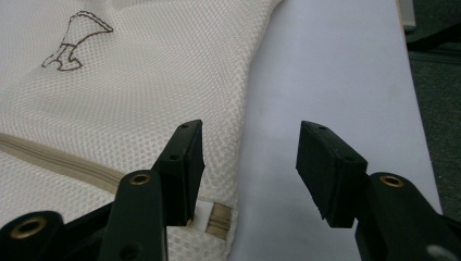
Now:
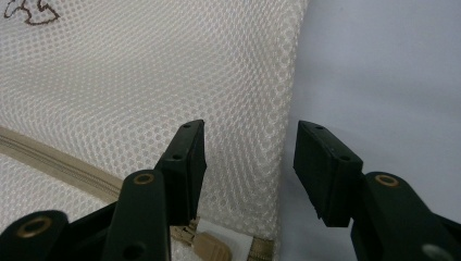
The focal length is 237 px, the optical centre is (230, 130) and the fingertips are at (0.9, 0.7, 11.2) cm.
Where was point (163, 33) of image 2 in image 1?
[157, 74]
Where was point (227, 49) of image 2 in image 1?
[202, 82]
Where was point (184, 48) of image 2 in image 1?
[172, 82]
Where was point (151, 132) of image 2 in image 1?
[142, 138]
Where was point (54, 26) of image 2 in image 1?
[78, 72]
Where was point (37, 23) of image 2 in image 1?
[65, 69]
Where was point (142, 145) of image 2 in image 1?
[135, 148]
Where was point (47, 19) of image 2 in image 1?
[73, 67]
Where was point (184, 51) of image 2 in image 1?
[171, 84]
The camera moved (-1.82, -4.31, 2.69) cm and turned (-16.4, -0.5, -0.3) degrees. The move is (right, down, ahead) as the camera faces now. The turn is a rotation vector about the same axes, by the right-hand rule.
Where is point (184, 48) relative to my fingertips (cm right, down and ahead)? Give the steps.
Same point in image 1: (172, 82)
Lens distortion: small
With the camera's turn undone = (172, 82) rotated by (16.4, 0.5, 0.3) degrees = (169, 5)
Shift in y = 5 - 48 = -43 px
Pixels from centre = 5 - 130 = -125 px
Depth = (focal length · move down - pixels from centre · move ahead) / shift = (237 · (-4.31) - (-125) · 2.69) / (-43) = (-1021.47 - (-336.25)) / (-43) = -685.22 / (-43) = 15.9 cm
Right of the camera = (x - centre x) · depth / focal length = (184 - 230) · 15.9 / 237 = -3.1 cm
Down from the camera = (y - centre y) · depth / focal length = (48 - 130) · 15.9 / 237 = -5.5 cm
From the fingertips = (right, down, depth) - fingertips = (-3.1, -5.5, 15.9) - (0.9, 0.7, 11.2) = (-4.0, -6.2, 4.7) cm
Would closing now pinch that exact spot? no
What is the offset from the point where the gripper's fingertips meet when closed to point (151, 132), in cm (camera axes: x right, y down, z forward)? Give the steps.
Same point in image 1: (142, 138)
Lens distortion: small
With the camera's turn undone = (142, 138) rotated by (16.4, 0.5, 0.3) degrees = (142, 68)
Shift in y = 68 - 132 = -64 px
Pixels from centre = 68 - 130 = -62 px
Depth = (focal length · move down - pixels from centre · move ahead) / shift = (237 · (-4.31) - (-62) · 2.69) / (-64) = (-1021.47 - (-166.78)) / (-64) = -854.69 / (-64) = 13.4 cm
Right of the camera = (x - centre x) · depth / focal length = (151 - 230) · 13.4 / 237 = -4.5 cm
Down from the camera = (y - centre y) · depth / focal length = (132 - 130) · 13.4 / 237 = 0.1 cm
From the fingertips = (right, down, depth) - fingertips = (-4.5, 0.1, 13.4) - (0.9, 0.7, 11.2) = (-5.4, -0.6, 2.2) cm
Would closing now pinch that exact spot? no
